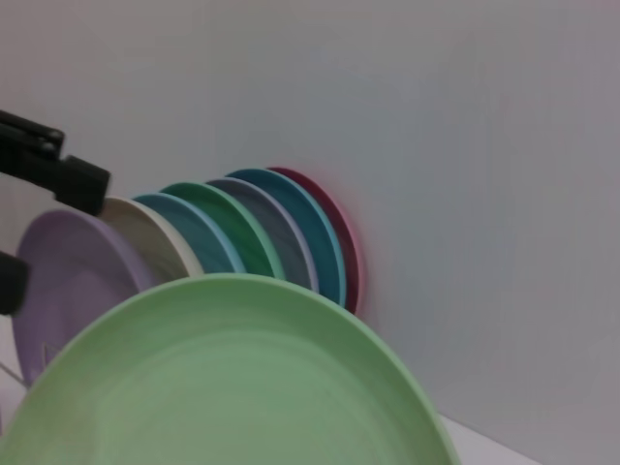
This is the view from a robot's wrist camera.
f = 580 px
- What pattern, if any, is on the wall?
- None, it's plain
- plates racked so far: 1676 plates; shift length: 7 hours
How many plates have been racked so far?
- So far, 1676 plates have been racked.
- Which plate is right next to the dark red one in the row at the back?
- A blue plate is right next to the dark red one.
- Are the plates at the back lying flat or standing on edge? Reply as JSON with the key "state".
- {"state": "standing on edge"}
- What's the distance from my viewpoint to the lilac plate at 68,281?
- Approximately 44.1 cm
